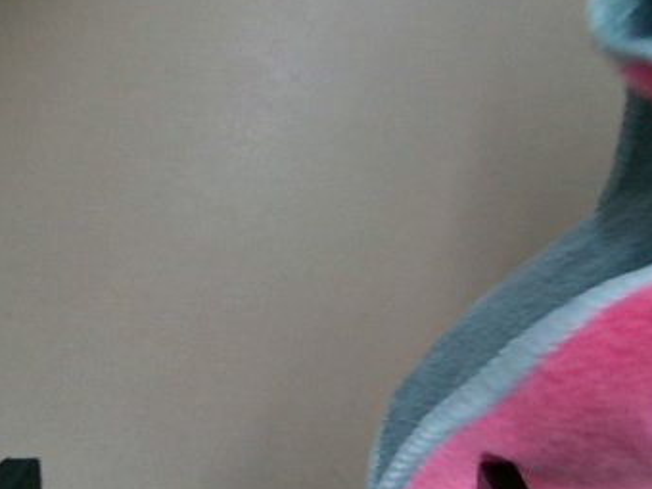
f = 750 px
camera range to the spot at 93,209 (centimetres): 47.0
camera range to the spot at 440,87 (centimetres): 60.5
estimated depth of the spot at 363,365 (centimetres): 46.0
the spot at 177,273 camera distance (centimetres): 46.2
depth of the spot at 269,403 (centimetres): 43.3
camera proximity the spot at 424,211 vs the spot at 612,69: spot at 424,211
